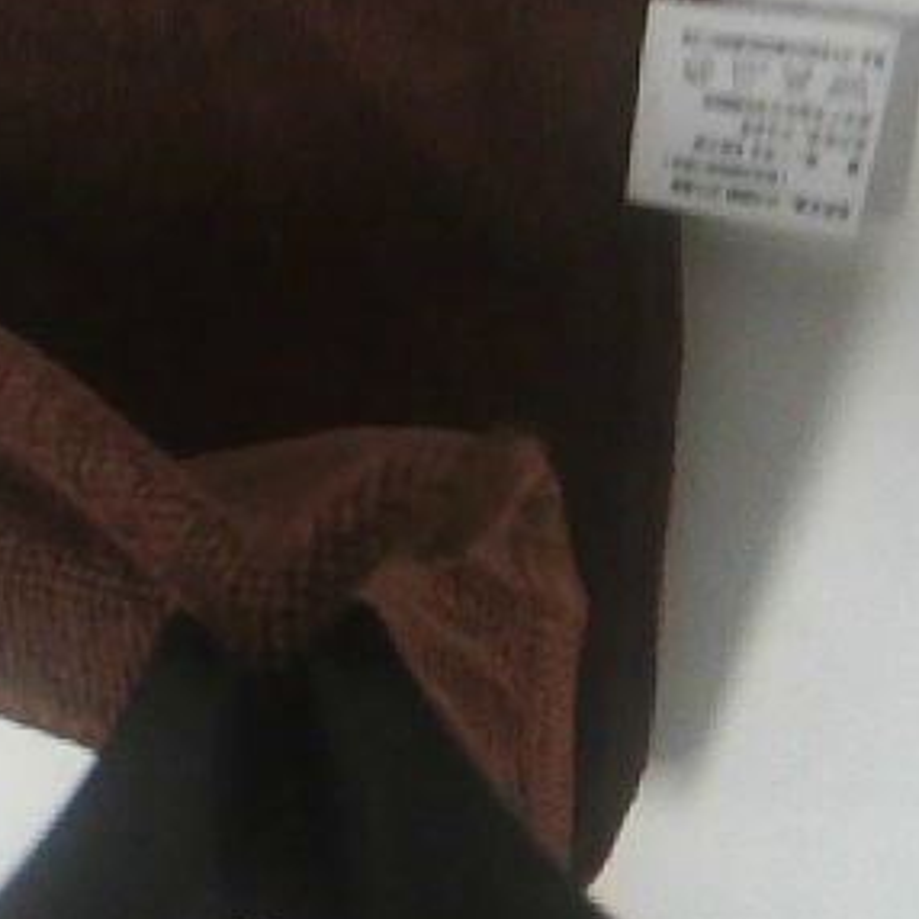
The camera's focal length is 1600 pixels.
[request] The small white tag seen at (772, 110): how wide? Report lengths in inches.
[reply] Roughly 1.3 inches.
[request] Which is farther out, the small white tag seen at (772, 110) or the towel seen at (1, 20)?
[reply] The towel sits farther back.
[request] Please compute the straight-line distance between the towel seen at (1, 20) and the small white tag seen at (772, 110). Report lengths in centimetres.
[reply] Around 11.7 centimetres, point to point.
